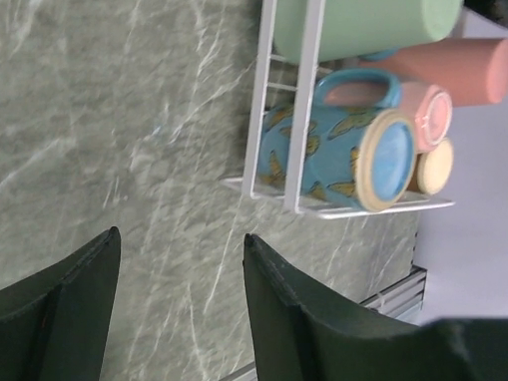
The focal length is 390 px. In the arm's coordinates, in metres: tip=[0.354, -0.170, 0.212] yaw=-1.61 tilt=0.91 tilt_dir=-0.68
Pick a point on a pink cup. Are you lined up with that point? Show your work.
Pink cup: pixel (474, 69)
Spot straight below the gripper: (37, 176)
Offset right in the image ≈ 0.347 m
Offset up in the image ≈ 0.093 m
Image right, in the arm's axes = (cos(yaw), sin(yaw)) = (cos(-1.61), sin(-1.61)) = (-0.039, -0.999)
Image up, in the arm's axes = (-sin(yaw), cos(yaw)) = (0.999, -0.039)
Move = offset right × image right + offset up × image up = 0.347 × (-0.039, -0.999) + 0.093 × (0.999, -0.039) = (0.079, -0.350) m
Target = tip + move = (0.354, -0.170) + (0.079, -0.350) = (0.433, -0.520) m
Length of the move = √(0.079² + (-0.350)²) = 0.359 m
Lined up (within 0.02 m)? 0.359 ≥ 0.02, so no
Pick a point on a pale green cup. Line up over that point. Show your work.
Pale green cup: pixel (392, 1)
Spot straight below the gripper: (37, 176)
Offset right in the image ≈ 0.207 m
Offset up in the image ≈ 0.128 m
Image right, in the arm's axes = (cos(yaw), sin(yaw)) = (cos(-1.61), sin(-1.61)) = (-0.039, -0.999)
Image up, in the arm's axes = (-sin(yaw), cos(yaw)) = (0.999, -0.039)
Move = offset right × image right + offset up × image up = 0.207 × (-0.039, -0.999) + 0.128 × (0.999, -0.039) = (0.120, -0.212) m
Target = tip + move = (0.354, -0.170) + (0.120, -0.212) = (0.474, -0.382) m
Length of the move = √(0.120² + (-0.212)²) = 0.244 m
Lined up already (within 0.02 m)? 0.244 ≥ 0.02, so no
